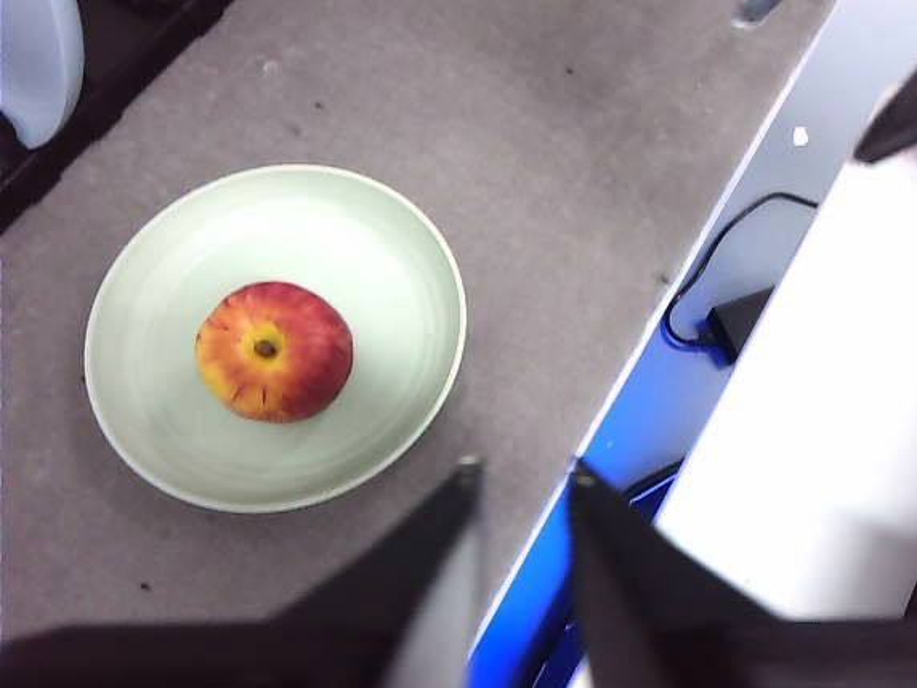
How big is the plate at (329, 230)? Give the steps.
Actual size ≈ 19.5 cm
Opposite edges: (85, 338), (464, 338)
Apparent size = 464 − 85 = 379 px
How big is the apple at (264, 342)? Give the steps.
Actual size ≈ 7.1 cm
Opposite edges: (222, 300), (326, 404)
Apparent size = √((326 − 222)² + (404 − 300)²) = 147 px
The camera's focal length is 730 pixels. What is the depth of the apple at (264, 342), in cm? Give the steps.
Distance = focal length × actual size ÷ apparent size = 730 × 7.1 ÷ 147 = 35.3 cm
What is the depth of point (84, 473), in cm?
38.8
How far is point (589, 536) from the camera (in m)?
0.099
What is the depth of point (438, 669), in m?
0.090
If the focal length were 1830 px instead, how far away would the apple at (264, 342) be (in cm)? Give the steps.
Distance = focal length × actual size ÷ apparent size = 1830 × 7.1 ÷ 147 = 88.4 cm
